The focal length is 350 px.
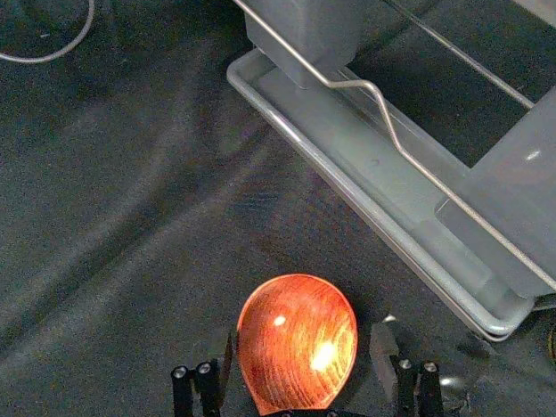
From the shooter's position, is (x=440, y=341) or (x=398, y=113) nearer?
(x=440, y=341)

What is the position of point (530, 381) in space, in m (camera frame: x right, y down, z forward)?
(0.134, 0.092, 0.184)

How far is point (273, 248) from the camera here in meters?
0.214

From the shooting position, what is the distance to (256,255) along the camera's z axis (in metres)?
0.212

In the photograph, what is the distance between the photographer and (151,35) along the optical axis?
0.279 meters

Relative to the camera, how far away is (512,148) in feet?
0.386

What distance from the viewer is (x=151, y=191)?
0.750 feet

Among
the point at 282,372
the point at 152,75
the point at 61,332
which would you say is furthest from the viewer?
the point at 152,75

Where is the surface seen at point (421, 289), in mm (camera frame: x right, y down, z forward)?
(83, 47, 203)

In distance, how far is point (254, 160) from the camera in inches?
9.32

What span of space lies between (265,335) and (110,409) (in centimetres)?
9.2

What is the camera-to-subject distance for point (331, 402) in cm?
18.5

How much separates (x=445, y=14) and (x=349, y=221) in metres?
0.205

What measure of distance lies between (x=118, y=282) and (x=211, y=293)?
0.185 feet

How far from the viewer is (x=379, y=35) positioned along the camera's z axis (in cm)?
28.5

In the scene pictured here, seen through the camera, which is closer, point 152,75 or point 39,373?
point 39,373

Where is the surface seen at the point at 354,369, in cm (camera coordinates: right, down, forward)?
(4.1, 8.7, 18.9)

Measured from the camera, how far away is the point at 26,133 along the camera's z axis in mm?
246

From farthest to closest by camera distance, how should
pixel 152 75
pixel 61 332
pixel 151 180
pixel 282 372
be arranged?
pixel 152 75
pixel 151 180
pixel 61 332
pixel 282 372

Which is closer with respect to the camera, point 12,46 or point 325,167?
point 325,167

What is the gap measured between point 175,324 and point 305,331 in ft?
0.247

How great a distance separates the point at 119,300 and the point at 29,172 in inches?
4.48

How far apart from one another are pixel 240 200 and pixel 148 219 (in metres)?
0.059
